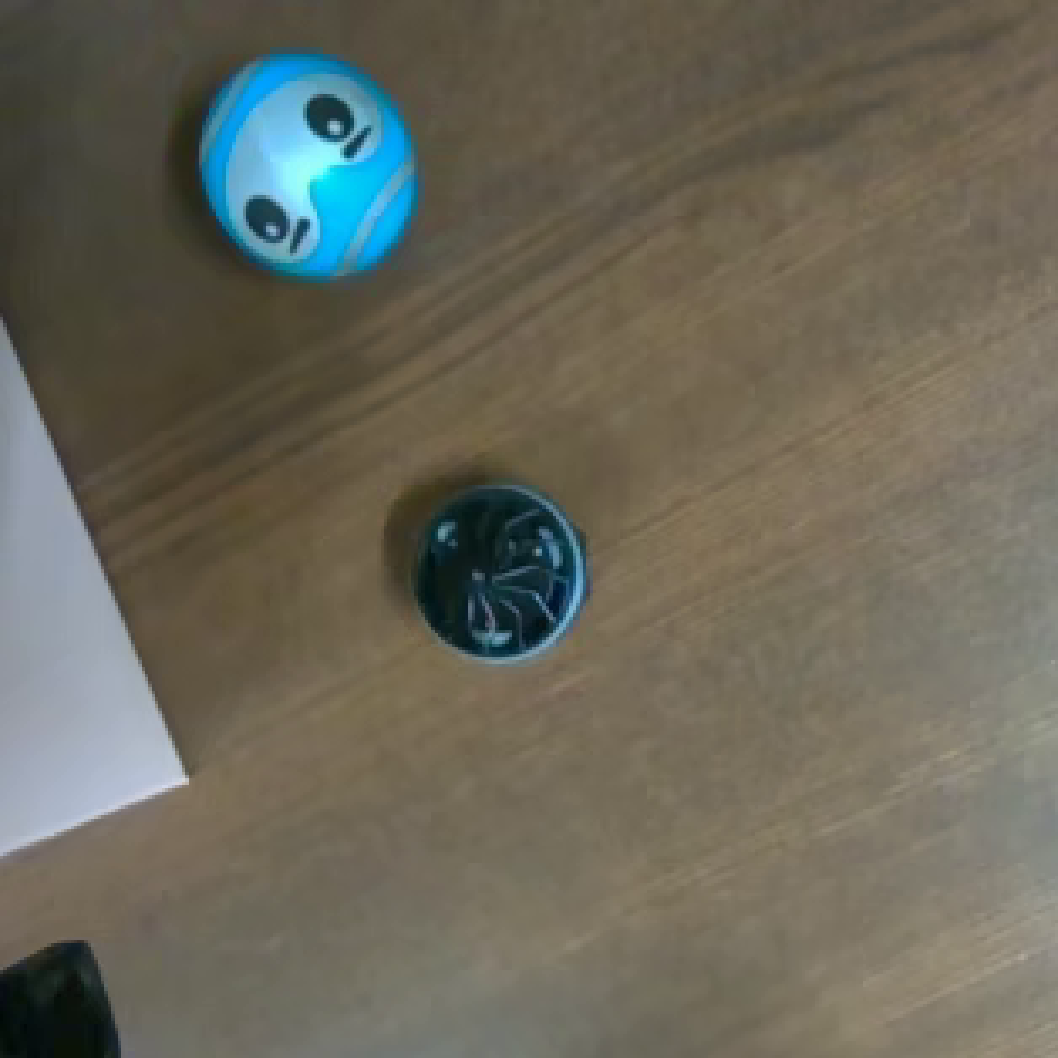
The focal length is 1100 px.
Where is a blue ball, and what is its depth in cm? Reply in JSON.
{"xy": [304, 153], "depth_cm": 28.7}
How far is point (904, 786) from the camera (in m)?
0.330
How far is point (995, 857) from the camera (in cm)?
32.7
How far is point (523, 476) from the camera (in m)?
0.343
